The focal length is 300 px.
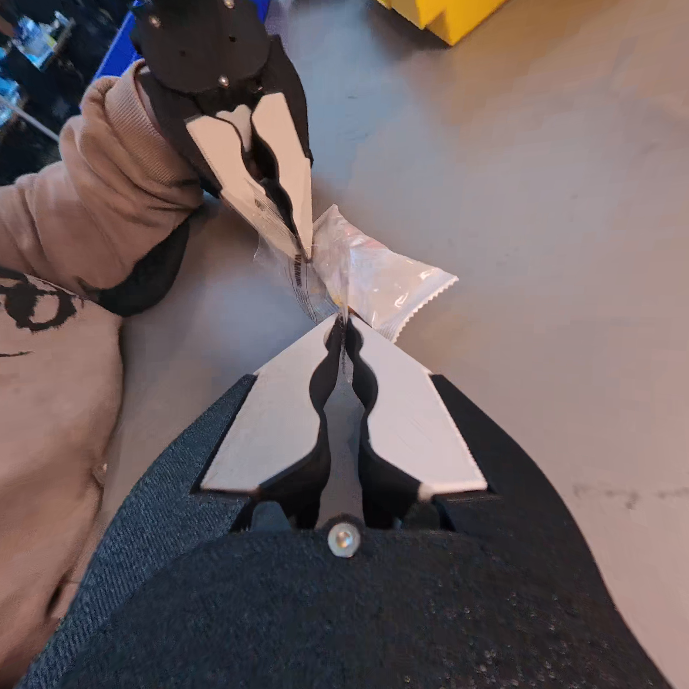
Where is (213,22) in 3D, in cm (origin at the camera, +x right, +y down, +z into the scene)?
(-7.6, -18.6, 17.5)

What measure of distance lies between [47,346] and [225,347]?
190 mm

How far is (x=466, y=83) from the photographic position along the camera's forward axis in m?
0.201

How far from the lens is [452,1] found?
19.5 cm

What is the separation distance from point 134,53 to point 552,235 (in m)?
0.676

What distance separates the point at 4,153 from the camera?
245.3cm

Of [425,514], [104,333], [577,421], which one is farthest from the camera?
[104,333]

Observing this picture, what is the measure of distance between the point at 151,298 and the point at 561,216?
0.366 m

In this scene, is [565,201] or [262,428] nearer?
[262,428]

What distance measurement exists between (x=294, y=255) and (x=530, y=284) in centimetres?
14.2

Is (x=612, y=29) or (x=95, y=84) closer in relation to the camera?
(x=612, y=29)

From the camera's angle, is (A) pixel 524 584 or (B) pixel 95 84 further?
(B) pixel 95 84

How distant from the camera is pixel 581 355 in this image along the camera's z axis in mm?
119

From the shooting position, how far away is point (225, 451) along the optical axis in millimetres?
71

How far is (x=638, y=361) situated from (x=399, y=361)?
0.298 feet

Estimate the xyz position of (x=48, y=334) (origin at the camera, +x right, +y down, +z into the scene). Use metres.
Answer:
(-0.286, -0.010, 0.292)

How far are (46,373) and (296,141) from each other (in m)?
0.299

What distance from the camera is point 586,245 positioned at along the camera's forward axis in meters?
0.132

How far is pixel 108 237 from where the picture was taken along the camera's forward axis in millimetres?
311

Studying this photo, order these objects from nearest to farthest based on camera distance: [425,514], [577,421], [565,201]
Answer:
1. [425,514]
2. [577,421]
3. [565,201]

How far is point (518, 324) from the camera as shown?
135 millimetres

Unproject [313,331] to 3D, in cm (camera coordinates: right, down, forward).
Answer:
(-1.2, -0.5, 11.9)

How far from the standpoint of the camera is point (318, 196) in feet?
0.805
